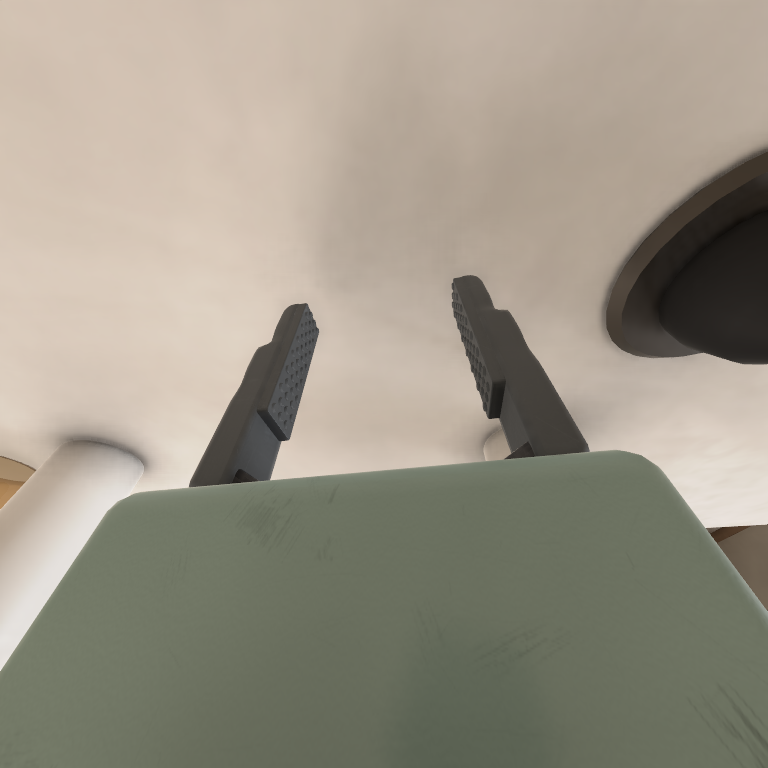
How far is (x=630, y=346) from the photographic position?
0.17 m

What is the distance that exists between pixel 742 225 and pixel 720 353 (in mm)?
54

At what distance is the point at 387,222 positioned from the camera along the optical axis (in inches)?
5.12

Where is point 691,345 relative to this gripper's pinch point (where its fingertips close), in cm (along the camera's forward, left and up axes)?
(1.6, -15.6, -1.8)

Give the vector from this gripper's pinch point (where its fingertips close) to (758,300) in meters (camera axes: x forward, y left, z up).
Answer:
(-0.016, -0.148, -0.005)

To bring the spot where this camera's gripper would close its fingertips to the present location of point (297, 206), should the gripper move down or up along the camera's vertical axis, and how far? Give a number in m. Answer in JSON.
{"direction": "up", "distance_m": 0.040}

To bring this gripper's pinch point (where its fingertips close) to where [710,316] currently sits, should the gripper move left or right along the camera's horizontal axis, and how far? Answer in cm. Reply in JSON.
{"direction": "right", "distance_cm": 14.5}

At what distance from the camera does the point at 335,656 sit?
0.03 metres

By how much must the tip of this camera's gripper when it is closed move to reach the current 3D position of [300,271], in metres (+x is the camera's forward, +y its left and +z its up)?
(0.017, 0.041, 0.019)

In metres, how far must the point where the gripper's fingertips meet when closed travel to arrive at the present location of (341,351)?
0.06

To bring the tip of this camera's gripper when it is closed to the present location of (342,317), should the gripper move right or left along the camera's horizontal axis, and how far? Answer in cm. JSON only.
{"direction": "left", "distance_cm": 2.3}

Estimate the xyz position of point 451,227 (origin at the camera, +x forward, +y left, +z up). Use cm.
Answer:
(13.2, -3.1, 7.1)

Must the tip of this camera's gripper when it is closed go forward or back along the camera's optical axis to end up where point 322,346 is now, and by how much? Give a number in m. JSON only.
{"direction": "forward", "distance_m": 0.050}

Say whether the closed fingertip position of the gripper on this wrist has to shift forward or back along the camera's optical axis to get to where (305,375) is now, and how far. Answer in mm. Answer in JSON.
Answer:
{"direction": "back", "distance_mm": 18}

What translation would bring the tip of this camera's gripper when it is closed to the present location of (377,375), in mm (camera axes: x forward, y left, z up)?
(68, 3, -32)

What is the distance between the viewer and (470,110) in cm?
10.4

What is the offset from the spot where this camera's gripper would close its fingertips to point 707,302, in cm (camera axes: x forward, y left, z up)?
(-0.3, -14.3, -0.2)

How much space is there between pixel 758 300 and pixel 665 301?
0.03 m

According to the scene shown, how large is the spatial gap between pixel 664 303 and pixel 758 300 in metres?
0.03

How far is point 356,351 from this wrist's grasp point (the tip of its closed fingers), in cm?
5.8
